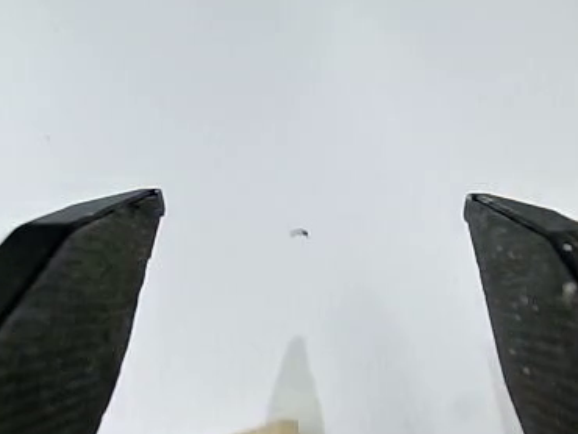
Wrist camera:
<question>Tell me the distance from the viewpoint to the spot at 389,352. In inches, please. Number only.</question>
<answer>6.1</answer>
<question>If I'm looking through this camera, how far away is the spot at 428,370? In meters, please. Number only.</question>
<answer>0.150</answer>
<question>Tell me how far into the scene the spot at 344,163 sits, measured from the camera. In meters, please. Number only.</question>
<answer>0.198</answer>
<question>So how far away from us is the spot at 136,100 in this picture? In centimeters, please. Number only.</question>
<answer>22.5</answer>
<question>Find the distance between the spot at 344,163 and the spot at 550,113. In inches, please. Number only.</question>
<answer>4.0</answer>
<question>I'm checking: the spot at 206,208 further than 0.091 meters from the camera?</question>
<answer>yes</answer>
